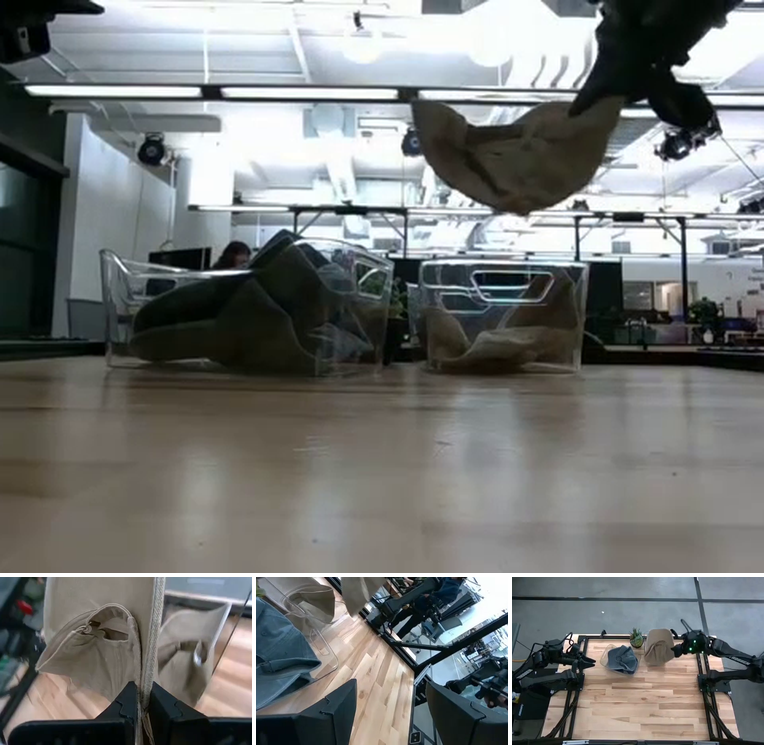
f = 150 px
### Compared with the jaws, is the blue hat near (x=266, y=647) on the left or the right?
Left, no doubt.

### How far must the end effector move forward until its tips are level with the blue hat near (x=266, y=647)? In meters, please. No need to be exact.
About 0.19 m along the axis.

